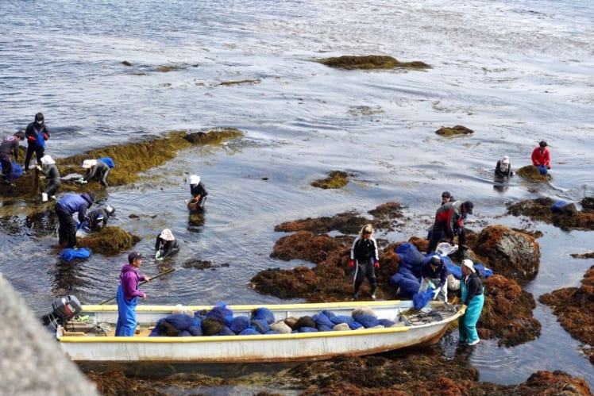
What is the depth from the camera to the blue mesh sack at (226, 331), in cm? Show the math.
Opposite edges: (217, 333), (235, 333)
Real size across the line of sight ≈ 32.1 cm
Apparent size = 235 − 217 = 18 px
Focal length ≈ 660 px
Distance = focal length × real size / apparent size = 660 × 32.1 / 18 = 1177.0 cm
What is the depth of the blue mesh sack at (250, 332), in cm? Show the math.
Opposite edges: (238, 334), (260, 333)
Real size across the line of sight ≈ 39.0 cm
Apparent size = √((260 − 238)² + (334 − 333)²) = 22 px
Distance = focal length × real size / apparent size = 660 × 39.0 / 22 = 1170.0 cm
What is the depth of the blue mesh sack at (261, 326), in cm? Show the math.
Opposite edges: (251, 324), (269, 324)
Real size across the line of sight ≈ 32.3 cm
Apparent size = 269 − 251 = 18 px
Distance = focal length × real size / apparent size = 660 × 32.3 / 18 = 1184.3 cm
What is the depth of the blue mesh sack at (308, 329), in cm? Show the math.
Opposite edges: (298, 330), (317, 330)
Real size across the line of sight ≈ 34.3 cm
Apparent size = 317 − 298 = 19 px
Distance = focal length × real size / apparent size = 660 × 34.3 / 19 = 1191.5 cm
